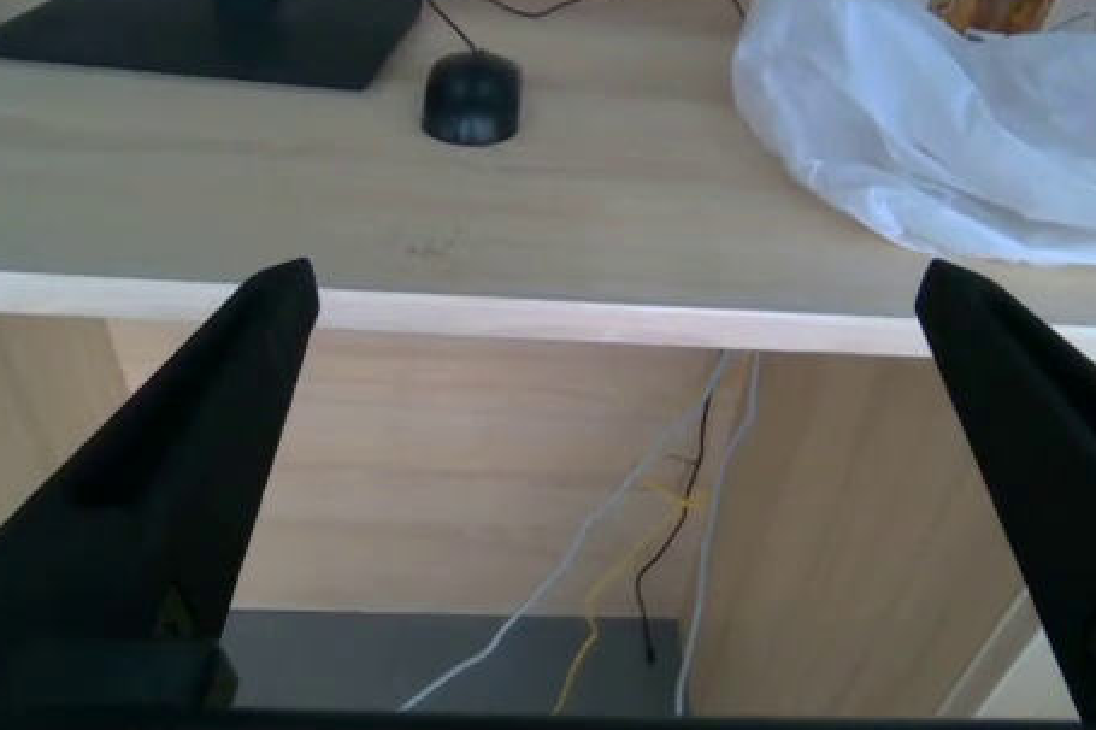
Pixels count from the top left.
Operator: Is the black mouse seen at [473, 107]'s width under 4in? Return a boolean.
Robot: true
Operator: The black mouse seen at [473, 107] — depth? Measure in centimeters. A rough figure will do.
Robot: 39cm
